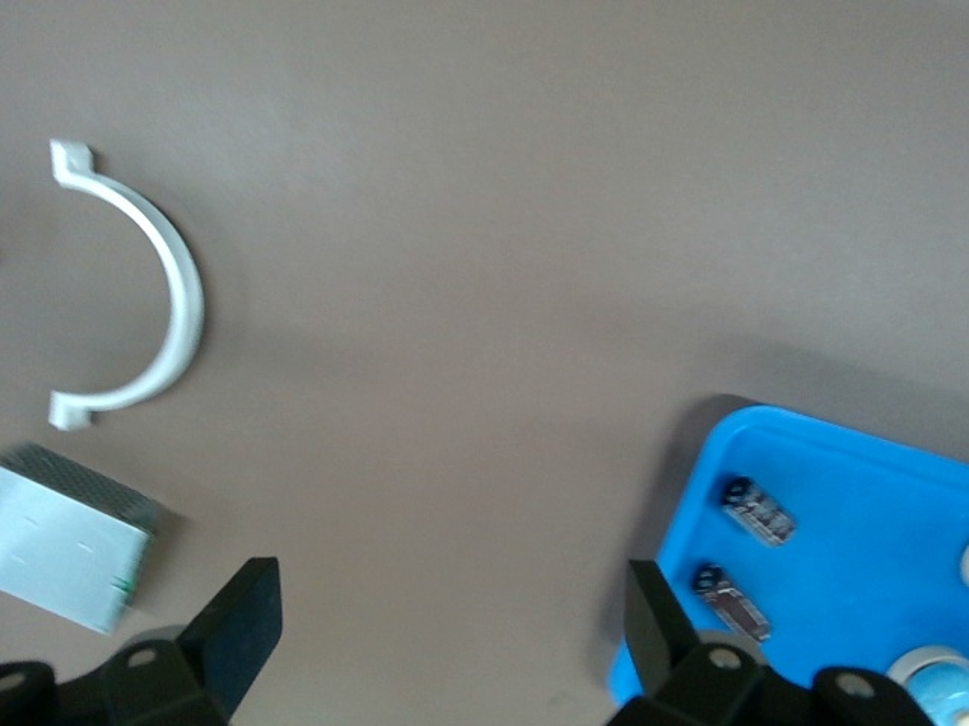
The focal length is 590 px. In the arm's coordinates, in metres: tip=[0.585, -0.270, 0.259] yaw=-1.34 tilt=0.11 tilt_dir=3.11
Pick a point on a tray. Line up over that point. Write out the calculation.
Tray: pixel (847, 484)
Spot straight below the gripper: (485, 384)
Gap right in the picture ≈ 0.266 m
Gap up in the picture ≈ -0.079 m
Picture right, in the arm's axes = (cos(yaw), sin(yaw)) = (cos(-1.34), sin(-1.34)) = (0.229, -0.973)
Picture up, in the arm's axes = (-sin(yaw), cos(yaw)) = (0.973, 0.229)
Move = gap right × picture right + gap up × picture up = 0.266 × (0.229, -0.973) + (-0.079) × (0.973, 0.229) = (-0.016, -0.277) m
Target = tip + move = (0.585, -0.270) + (-0.016, -0.277) = (0.569, -0.547) m
Distance to move = √((-0.016)² + (-0.277)²) = 0.277 m
Lined up already (within 0.02 m)? 0.277 ≥ 0.02, so no
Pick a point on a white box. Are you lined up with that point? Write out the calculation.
White box: pixel (68, 539)
Spot straight below the gripper: (485, 384)
Gap right in the picture ≈ -0.304 m
Gap up in the picture ≈ -0.105 m
Picture right, in the arm's axes = (cos(yaw), sin(yaw)) = (cos(-1.34), sin(-1.34)) = (0.229, -0.973)
Picture up, in the arm's axes = (-sin(yaw), cos(yaw)) = (0.973, 0.229)
Move = gap right × picture right + gap up × picture up = -0.304 × (0.229, -0.973) + (-0.105) × (0.973, 0.229) = (-0.172, 0.272) m
Target = tip + move = (0.585, -0.270) + (-0.172, 0.272) = (0.413, 0.002) m
Distance to move = √((-0.172)² + 0.272²) = 0.322 m
Lined up (within 0.02 m)? 0.322 ≥ 0.02, so no
